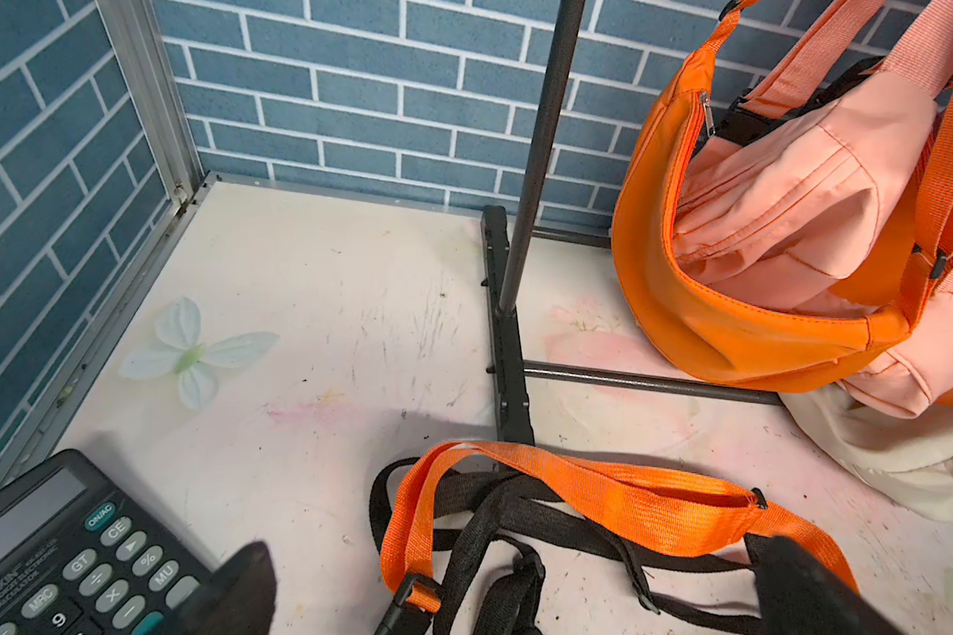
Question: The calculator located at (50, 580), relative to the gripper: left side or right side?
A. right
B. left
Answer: B. left

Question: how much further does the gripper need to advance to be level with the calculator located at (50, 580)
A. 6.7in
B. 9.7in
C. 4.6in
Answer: C. 4.6in

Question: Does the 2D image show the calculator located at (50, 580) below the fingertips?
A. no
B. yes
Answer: B. yes

